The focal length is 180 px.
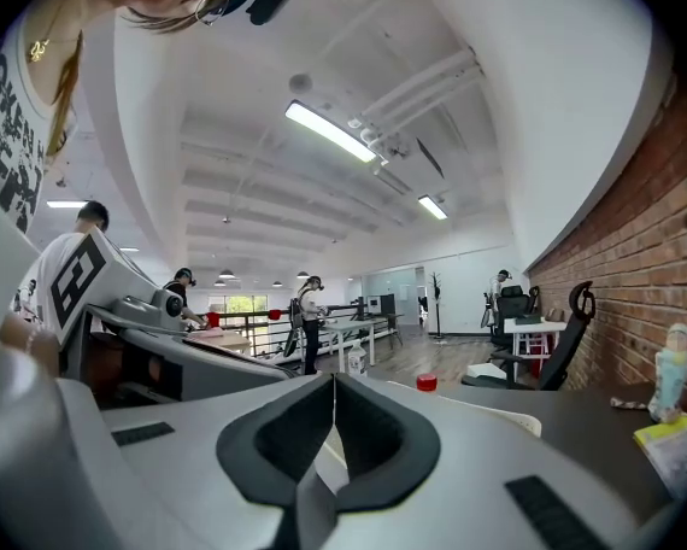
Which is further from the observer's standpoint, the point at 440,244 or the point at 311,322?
the point at 440,244

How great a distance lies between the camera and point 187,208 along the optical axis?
3.605 meters

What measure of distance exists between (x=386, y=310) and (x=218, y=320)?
3628 mm

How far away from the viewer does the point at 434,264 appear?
4900 millimetres

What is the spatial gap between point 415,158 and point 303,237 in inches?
186.90

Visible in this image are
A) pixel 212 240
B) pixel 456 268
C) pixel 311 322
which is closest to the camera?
pixel 311 322

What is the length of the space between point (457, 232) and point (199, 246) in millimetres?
8066

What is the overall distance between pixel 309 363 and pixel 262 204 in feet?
13.034

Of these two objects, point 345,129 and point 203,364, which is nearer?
point 203,364

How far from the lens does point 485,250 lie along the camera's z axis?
154.18 inches

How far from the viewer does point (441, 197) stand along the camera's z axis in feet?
10.937

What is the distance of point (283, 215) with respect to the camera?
502.6 cm

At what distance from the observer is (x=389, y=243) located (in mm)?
5849

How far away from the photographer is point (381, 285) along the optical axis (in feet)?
19.183

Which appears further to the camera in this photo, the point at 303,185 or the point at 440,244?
the point at 440,244

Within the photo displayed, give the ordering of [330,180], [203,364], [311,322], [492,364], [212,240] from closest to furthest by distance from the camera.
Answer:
[203,364]
[492,364]
[311,322]
[330,180]
[212,240]

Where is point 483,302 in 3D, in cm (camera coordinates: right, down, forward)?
(348.1, 63.1, 386.2)

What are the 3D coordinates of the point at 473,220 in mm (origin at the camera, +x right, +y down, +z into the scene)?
(3377, -1455, 4132)

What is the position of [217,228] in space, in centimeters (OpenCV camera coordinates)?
(-385.3, -147.6, 482.2)

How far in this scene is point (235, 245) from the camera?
18.682 ft

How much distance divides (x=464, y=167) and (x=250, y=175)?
396.9cm

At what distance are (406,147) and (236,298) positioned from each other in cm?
642.7

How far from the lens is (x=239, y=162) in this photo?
242.1cm
